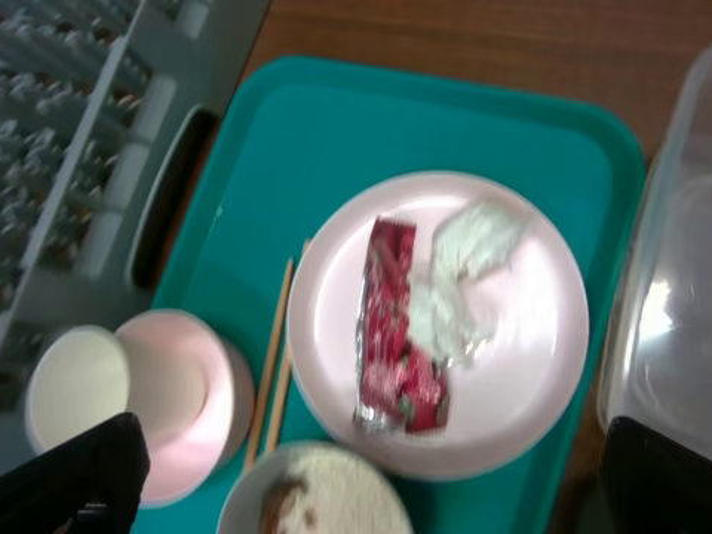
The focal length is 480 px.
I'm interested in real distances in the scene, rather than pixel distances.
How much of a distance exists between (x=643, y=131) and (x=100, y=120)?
0.352m

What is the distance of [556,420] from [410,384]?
84 millimetres

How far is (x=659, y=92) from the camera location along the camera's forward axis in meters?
0.301

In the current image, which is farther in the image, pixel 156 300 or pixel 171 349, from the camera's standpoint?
pixel 156 300

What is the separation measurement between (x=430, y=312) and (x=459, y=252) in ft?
0.146

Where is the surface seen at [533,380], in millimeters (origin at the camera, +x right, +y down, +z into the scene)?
(104, 67, 280)

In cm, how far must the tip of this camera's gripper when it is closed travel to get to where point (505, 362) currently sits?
21.6

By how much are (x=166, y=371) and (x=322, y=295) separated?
10.9cm

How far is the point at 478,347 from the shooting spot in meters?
0.298

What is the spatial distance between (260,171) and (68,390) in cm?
20.0

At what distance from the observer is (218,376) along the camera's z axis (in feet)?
1.011

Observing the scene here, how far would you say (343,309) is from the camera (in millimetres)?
331

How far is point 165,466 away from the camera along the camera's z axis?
0.314 m

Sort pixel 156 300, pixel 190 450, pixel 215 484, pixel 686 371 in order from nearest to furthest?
1. pixel 686 371
2. pixel 190 450
3. pixel 215 484
4. pixel 156 300

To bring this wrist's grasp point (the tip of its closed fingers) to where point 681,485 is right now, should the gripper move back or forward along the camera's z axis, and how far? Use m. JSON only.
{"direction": "back", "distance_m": 0.025}

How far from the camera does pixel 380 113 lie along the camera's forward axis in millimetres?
359

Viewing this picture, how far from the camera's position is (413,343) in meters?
0.291

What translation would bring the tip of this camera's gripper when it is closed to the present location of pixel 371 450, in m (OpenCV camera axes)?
(0.007, 0.077, 0.199)

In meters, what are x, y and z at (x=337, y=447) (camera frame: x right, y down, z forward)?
(-0.012, 0.118, 0.316)

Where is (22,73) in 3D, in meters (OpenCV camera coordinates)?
(-0.318, -0.185, 0.465)

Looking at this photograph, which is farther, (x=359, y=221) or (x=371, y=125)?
(x=371, y=125)

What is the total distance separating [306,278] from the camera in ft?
1.084

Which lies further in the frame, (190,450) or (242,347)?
(242,347)

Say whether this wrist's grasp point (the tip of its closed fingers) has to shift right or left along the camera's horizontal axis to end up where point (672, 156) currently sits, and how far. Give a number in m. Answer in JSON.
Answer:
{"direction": "right", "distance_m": 0.131}

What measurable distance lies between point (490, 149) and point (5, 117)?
461 mm

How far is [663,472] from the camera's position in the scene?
0.242 feet

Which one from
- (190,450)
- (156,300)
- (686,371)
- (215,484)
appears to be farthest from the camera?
(156,300)
